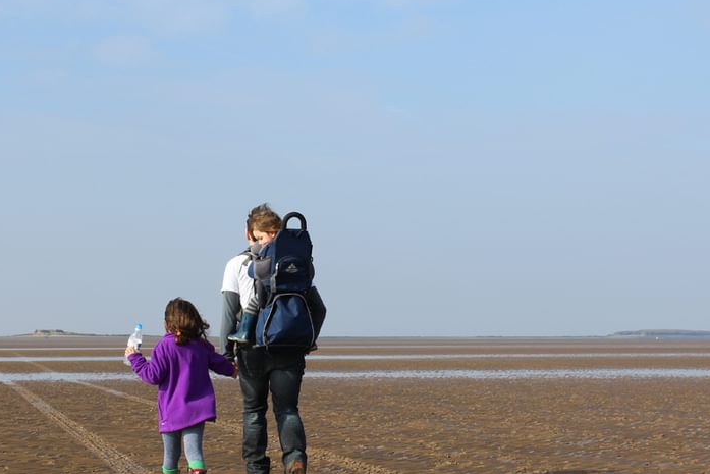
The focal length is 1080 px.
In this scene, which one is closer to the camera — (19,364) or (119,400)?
(119,400)

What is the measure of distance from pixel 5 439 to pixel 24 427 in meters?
1.79

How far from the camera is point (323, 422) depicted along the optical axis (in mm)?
17065

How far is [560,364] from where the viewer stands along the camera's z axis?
4632 cm

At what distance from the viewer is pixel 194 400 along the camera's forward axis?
8.78 metres

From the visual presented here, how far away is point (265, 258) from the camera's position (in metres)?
8.72

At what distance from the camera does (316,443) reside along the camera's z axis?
13823 millimetres

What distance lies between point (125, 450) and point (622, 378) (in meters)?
22.5

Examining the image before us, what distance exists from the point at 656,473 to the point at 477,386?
678 inches

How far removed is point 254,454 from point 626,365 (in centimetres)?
3765

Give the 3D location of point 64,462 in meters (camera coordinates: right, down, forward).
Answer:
(-3.18, 2.46, 11.71)

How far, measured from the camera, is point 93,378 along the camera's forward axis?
32.0 m

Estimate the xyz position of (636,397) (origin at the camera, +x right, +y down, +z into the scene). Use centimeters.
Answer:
(613, 349, 2363)

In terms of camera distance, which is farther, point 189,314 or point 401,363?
point 401,363

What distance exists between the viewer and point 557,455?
41.5ft

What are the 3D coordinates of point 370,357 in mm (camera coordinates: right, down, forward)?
(812, 6411, 57511)

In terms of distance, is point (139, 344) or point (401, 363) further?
point (401, 363)

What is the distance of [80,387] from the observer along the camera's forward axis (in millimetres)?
27058

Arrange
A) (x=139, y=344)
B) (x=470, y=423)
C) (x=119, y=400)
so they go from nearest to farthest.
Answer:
(x=139, y=344) < (x=470, y=423) < (x=119, y=400)

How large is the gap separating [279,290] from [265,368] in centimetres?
76

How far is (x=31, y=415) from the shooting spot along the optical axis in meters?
18.2

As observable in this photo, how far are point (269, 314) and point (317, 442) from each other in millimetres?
5646

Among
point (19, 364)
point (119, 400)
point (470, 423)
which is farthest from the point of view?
point (19, 364)
